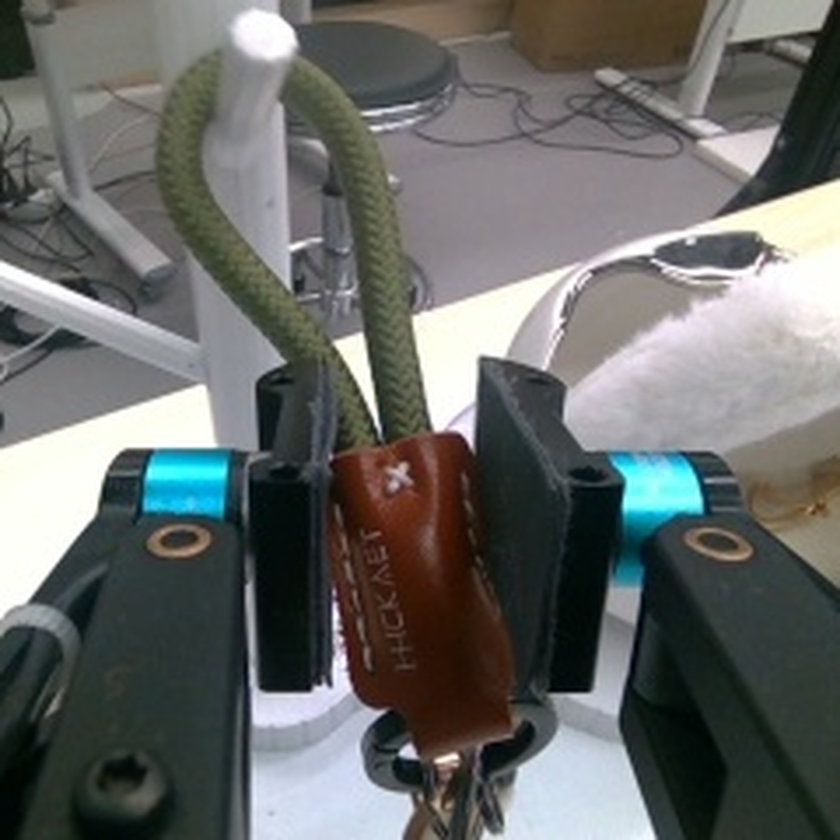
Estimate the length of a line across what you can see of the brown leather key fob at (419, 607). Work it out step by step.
Actual span ≈ 3.9 cm
Edge pixels: (386, 445), (448, 750)
Apparent span = √((448 − 386)² + (750 − 445)²) = 311 px
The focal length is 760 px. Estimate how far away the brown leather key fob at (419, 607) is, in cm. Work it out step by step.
Depth = focal length × actual span ÷ apparent span = 760 × 3.9 ÷ 311 = 9.5 cm
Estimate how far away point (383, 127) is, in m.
0.938
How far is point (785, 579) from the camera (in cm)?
6.8
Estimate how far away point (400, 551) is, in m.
0.096
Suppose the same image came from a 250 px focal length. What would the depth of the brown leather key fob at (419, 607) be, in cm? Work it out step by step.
Depth = focal length × actual span ÷ apparent span = 250 × 3.9 ÷ 311 = 3.1 cm
